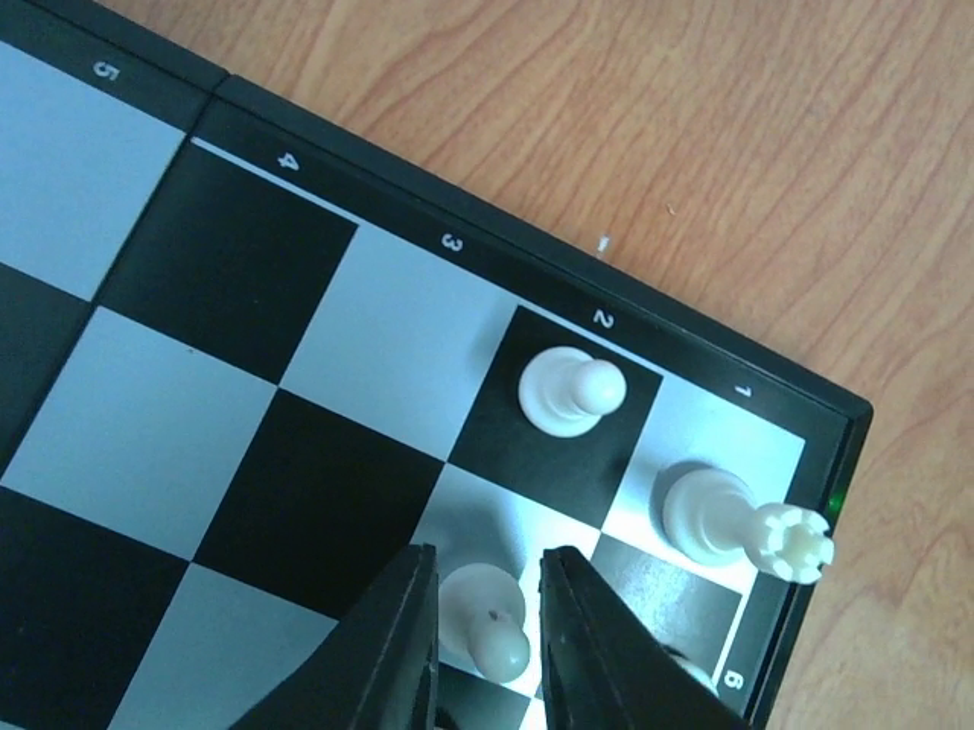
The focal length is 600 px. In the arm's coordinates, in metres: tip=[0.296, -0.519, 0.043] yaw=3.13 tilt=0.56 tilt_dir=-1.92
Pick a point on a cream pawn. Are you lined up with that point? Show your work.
Cream pawn: at (490, 616)
Going straight down, the gripper lands at: (490, 584)
Gap right in the image ≈ -0.001 m
Gap up in the image ≈ -0.003 m
Image right, in the arm's axes = (cos(yaw), sin(yaw)) = (cos(3.13), sin(3.13)) = (-1.000, 0.012)
Image up, in the arm's axes = (-sin(yaw), cos(yaw)) = (-0.012, -1.000)
Move = gap right × image right + gap up × image up = -0.001 × (-1.000, 0.012) + (-0.003) × (-0.012, -1.000) = (0.001, 0.003) m
Target = tip + move = (0.296, -0.519) + (0.001, 0.003) = (0.297, -0.516) m
Length of the move = √(0.001² + 0.003²) = 0.003 m
Lined up (within 0.02 m)? 0.003 < 0.02, so yes
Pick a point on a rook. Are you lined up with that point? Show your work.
Rook: at (708, 513)
Going straight down, the gripper lands at: (490, 584)
Gap right in the image ≈ 0.039 m
Gap up in the image ≈ 0.009 m
Image right, in the arm's axes = (cos(yaw), sin(yaw)) = (cos(3.13), sin(3.13)) = (-1.000, 0.012)
Image up, in the arm's axes = (-sin(yaw), cos(yaw)) = (-0.012, -1.000)
Move = gap right × image right + gap up × image up = 0.039 × (-1.000, 0.012) + 0.009 × (-0.012, -1.000) = (-0.039, -0.009) m
Target = tip + move = (0.296, -0.519) + (-0.039, -0.009) = (0.257, -0.528) m
Length of the move = √((-0.039)² + (-0.009)²) = 0.040 m
Lined up (within 0.02 m)? 0.040 ≥ 0.02, so no
